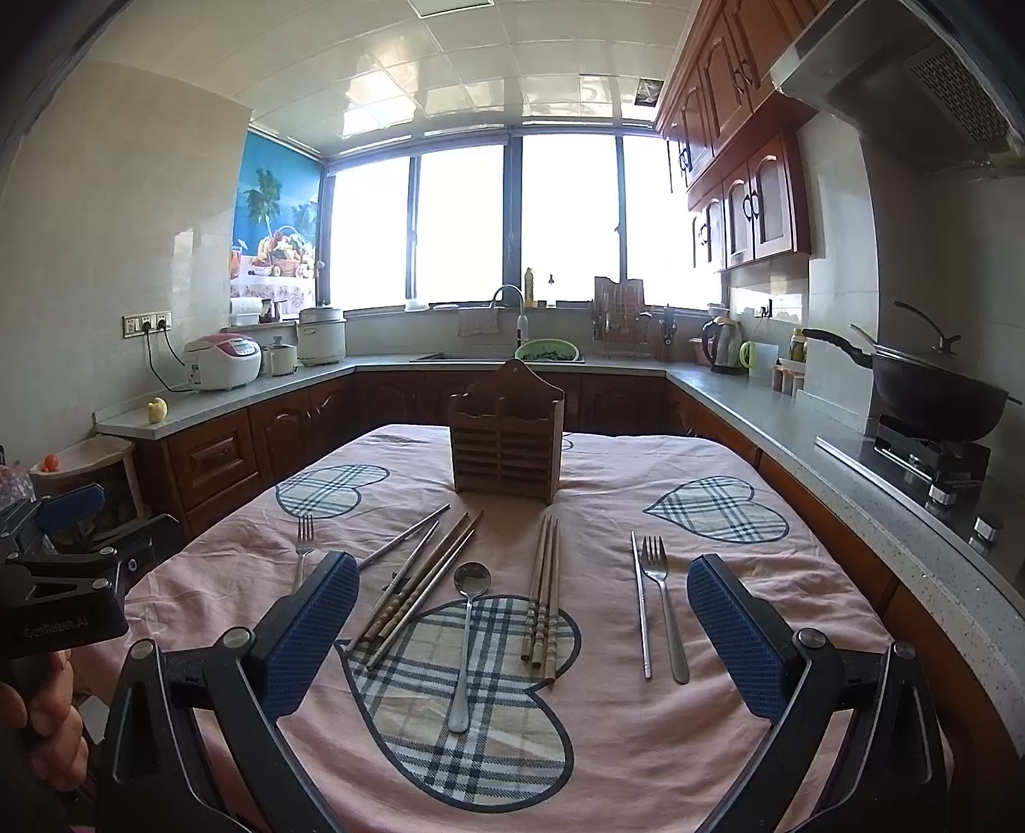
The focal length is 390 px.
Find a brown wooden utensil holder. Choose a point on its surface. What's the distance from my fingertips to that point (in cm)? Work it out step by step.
Where the fingertips would meet: at (522, 547), depth: about 12.9 cm
Brown wooden utensil holder: at (505, 441), depth: about 49.2 cm
Ahead = object depth - fingertip depth = 49.2 - 12.9 = 36.3 cm
Right of the fingertips: about -1.9 cm
Down from the fingertips: about -3.3 cm
Distance = sqrt(ahead^2 + right^2 + down^2) = sqrt(36.3^2 + (-1.9)^2 + (-3.3)^2) = 36.5 cm
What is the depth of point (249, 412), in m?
1.056
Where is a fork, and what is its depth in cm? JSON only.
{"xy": [662, 602], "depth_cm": 30.4}
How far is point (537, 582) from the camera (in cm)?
33.8
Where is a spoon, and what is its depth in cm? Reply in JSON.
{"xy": [467, 634], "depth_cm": 27.6}
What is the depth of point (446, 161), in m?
1.904
